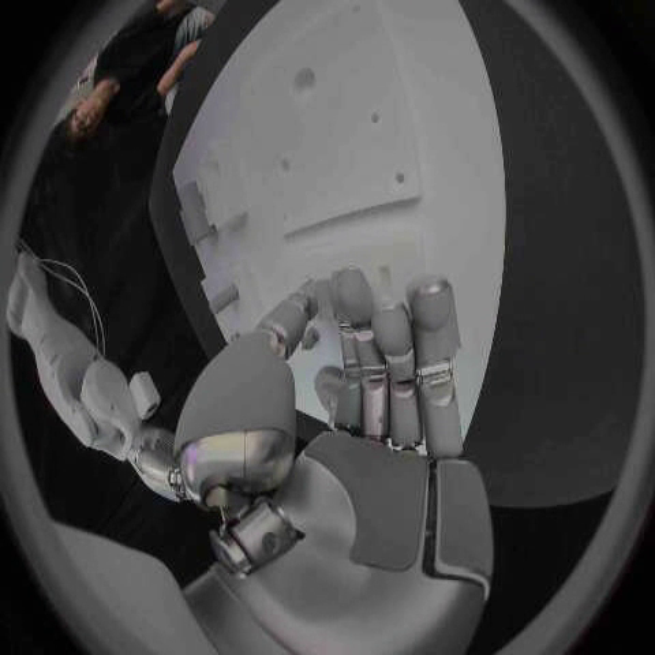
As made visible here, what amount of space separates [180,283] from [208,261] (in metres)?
0.17

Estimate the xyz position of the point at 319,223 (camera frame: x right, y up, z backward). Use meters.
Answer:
(-0.007, 0.065, -0.134)

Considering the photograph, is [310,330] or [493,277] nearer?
[493,277]

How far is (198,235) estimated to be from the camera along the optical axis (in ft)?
0.56

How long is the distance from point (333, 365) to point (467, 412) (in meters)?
0.14

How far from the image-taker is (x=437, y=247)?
0.10 metres

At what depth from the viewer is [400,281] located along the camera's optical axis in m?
0.12

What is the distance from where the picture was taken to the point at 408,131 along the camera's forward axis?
0.07 metres

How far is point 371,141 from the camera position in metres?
0.09

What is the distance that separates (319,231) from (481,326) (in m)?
0.14

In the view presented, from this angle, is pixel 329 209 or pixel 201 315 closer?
pixel 329 209

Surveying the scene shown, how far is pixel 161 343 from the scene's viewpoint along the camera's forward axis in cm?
68.7

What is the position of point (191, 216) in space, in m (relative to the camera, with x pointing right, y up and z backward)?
(-0.156, 0.104, -0.163)

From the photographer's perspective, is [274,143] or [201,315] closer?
[274,143]

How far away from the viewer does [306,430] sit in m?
0.35

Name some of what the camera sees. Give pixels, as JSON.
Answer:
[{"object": "board", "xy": [396, 123]}]

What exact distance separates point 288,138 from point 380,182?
0.239ft

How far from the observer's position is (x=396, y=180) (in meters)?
0.09
